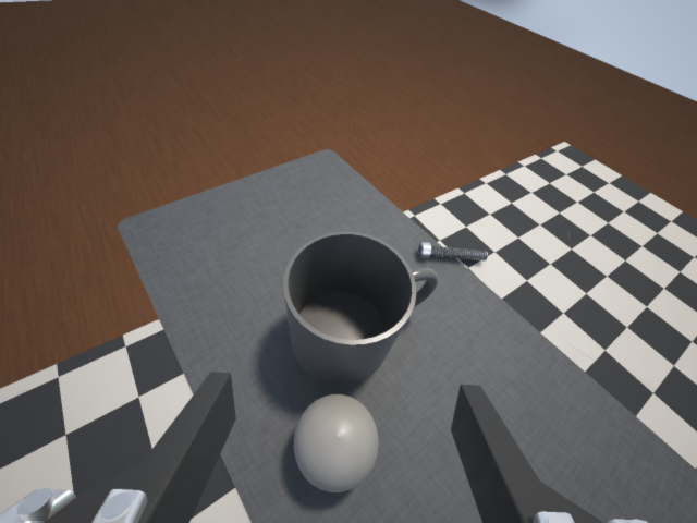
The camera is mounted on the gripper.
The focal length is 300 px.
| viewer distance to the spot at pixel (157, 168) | 157.8 centimetres |
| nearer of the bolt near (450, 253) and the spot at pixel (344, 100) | the bolt near (450, 253) |
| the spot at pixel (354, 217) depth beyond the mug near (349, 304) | 7.8 centimetres |
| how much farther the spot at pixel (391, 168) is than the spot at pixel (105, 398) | 154.7 centimetres |
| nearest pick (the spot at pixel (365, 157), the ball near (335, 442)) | the ball near (335, 442) |
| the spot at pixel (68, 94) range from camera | 190.8 centimetres |
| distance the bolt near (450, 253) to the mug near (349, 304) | 13.1 centimetres |
